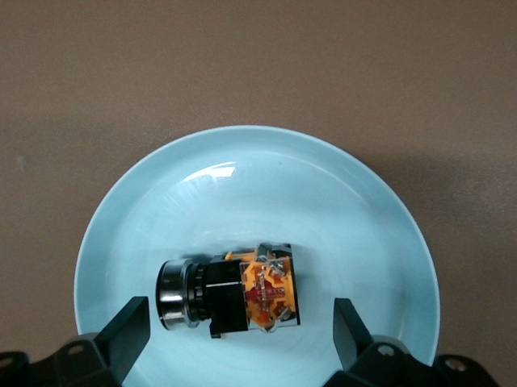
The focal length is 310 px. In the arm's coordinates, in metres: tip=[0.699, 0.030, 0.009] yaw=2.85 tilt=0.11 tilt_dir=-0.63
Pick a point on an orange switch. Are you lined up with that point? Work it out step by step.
Orange switch: pixel (235, 293)
Spot straight below the gripper: (241, 315)
Gap right in the image ~ 0.001 m
Gap up in the image ~ 0.018 m
Image right, in the arm's axes = (cos(yaw), sin(yaw)) = (cos(2.85), sin(2.85)) = (-0.958, 0.287)
Image up, in the arm's axes = (-sin(yaw), cos(yaw)) = (-0.287, -0.958)
Move = gap right * image right + gap up * image up = 0.001 * (-0.958, 0.287) + 0.018 * (-0.287, -0.958) = (-0.006, -0.017) m
Goal = tip + move = (0.699, 0.030) + (-0.006, -0.017) = (0.693, 0.013) m
Distance to move = sqrt((-0.006)**2 + (-0.017)**2) = 0.018 m
Lined up (within 0.02 m)? 0.018 < 0.02, so yes
